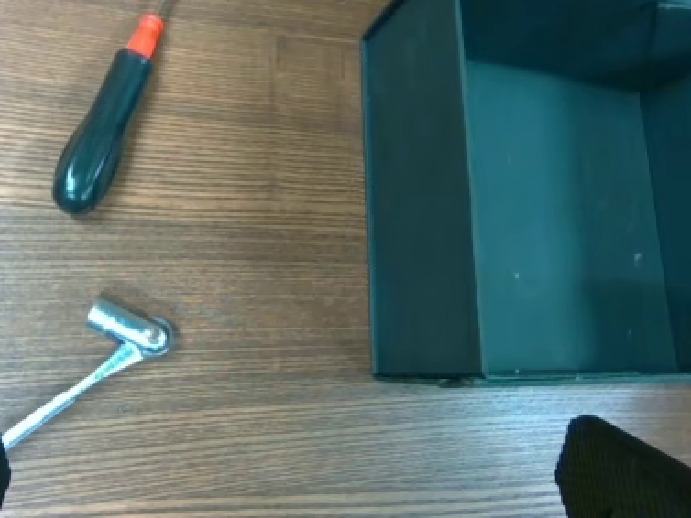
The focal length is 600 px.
What advance is still needed to bring the fingertips level with the metal socket wrench?
[A] 0.12 m
[B] 0.17 m
[C] 0.24 m
Answer:
[A] 0.12 m
which way to nudge the arm for the metal socket wrench, left or right
[A] left
[B] right
Answer:
[A] left
Robot, is the screwdriver at pixel (x=88, y=165) under 0.08 m from your finger tips?
[A] Yes
[B] No
Answer:
[B] No
